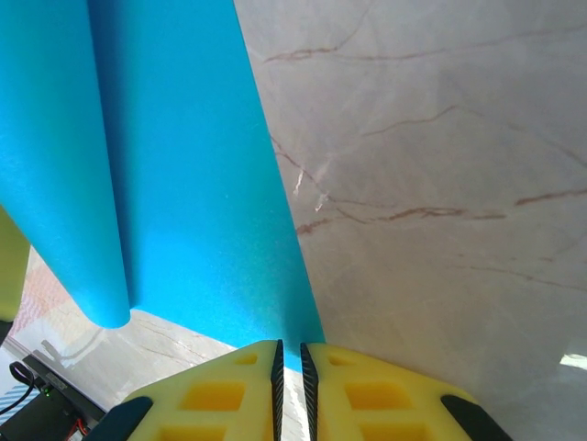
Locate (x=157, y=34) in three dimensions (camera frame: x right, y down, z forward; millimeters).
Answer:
(-23, -33, 63)

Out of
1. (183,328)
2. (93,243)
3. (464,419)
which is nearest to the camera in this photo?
(464,419)

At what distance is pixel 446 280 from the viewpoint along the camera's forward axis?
58 mm

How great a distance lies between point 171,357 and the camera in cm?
15.5

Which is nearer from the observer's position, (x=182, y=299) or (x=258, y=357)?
(x=258, y=357)

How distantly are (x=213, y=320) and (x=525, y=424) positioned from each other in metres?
0.081

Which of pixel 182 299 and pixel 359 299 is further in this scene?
pixel 182 299

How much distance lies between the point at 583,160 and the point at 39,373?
0.550 meters

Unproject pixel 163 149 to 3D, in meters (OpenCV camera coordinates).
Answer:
(-0.028, -0.016, 0.080)

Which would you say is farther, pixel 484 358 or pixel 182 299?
pixel 182 299

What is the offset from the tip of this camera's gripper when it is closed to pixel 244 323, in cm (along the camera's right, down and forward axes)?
(-1.4, -0.6, 0.9)

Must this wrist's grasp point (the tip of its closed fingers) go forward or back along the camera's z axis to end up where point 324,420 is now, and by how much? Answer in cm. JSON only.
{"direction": "back", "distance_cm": 3.2}

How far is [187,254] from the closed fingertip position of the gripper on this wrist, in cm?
4.0

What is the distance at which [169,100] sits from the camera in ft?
0.231

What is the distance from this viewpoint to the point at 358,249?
65mm

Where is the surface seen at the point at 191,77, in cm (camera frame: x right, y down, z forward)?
(-1.8, -2.6, 6.4)

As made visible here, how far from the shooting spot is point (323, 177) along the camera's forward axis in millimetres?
61

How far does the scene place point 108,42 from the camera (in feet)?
0.234

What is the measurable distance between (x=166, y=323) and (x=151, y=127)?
8.5 centimetres

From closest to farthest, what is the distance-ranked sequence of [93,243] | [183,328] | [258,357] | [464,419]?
[464,419]
[258,357]
[93,243]
[183,328]

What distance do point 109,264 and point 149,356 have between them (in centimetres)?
8.0

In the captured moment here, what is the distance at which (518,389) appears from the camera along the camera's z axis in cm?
6.1

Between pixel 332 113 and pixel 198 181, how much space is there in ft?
0.121

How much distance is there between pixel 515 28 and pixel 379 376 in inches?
2.40

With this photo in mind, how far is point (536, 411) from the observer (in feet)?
0.201

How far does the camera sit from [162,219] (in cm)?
9.5

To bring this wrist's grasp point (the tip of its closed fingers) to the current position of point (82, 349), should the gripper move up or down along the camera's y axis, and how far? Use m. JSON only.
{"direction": "down", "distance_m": 0.057}
